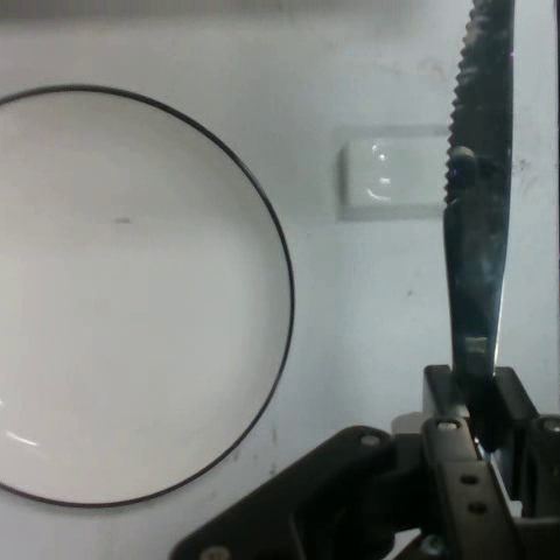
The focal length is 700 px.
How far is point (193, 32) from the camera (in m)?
0.32
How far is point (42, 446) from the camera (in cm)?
31.9
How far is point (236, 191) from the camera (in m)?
0.31
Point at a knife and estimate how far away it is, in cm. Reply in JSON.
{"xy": [481, 200], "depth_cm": 17.0}
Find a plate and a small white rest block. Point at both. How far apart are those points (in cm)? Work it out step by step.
Plate: pixel (110, 292), depth ≈ 31.9 cm
Small white rest block: pixel (389, 175), depth ≈ 31.2 cm
Difference across the image ≈ 13.5 cm
Depth difference = 31.9 − 31.2 = 0.7 cm
Total distance = √(difference across the image² + depth difference²) = √(13.5² + 0.7²) = 13.5 cm
